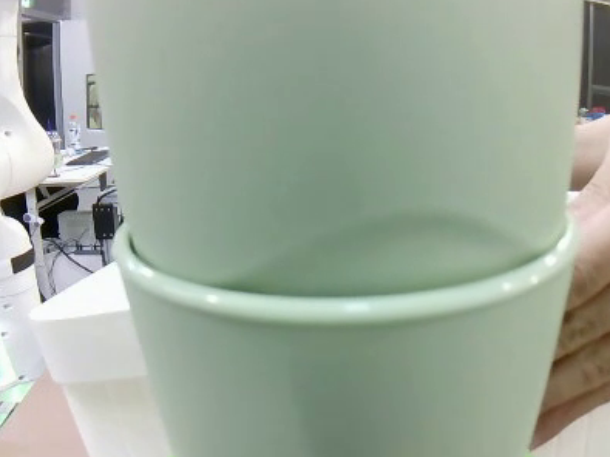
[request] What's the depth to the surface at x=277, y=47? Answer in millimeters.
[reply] 56 millimeters.
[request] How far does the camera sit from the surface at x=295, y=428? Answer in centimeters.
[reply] Roughly 7 centimeters from the viewpoint.
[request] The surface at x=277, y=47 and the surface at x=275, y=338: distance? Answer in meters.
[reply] About 0.03 meters.
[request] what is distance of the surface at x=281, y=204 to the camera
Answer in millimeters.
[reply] Looks like 62 millimeters.
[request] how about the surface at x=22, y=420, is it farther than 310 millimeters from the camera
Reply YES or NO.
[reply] YES.
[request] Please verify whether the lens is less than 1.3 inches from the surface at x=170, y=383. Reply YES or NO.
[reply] NO.
